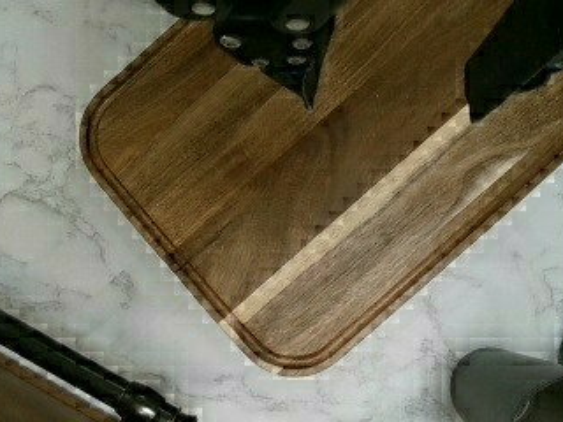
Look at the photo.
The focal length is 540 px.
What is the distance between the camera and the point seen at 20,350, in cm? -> Looks like 40.4 centimetres.
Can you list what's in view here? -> I can see a wooden board, a marble-patterned surface, black gripper fingers, a dark rod-like object beside something brown, and a dark grey rounded object.
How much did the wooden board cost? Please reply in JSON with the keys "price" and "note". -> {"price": null, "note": "The photo can't show what the board cost."}
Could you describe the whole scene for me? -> The camera looks down at a brown wooden board with rounded corners and a groove around its edge, lying on a white and grey marble-patterned surface. Black gripper fingers reach in from the top. A dark rod-like object and something brown sit at the lower left, and a dark grey rounded object is at the lower right.
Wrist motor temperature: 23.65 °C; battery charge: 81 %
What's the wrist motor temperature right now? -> 23.65 °C
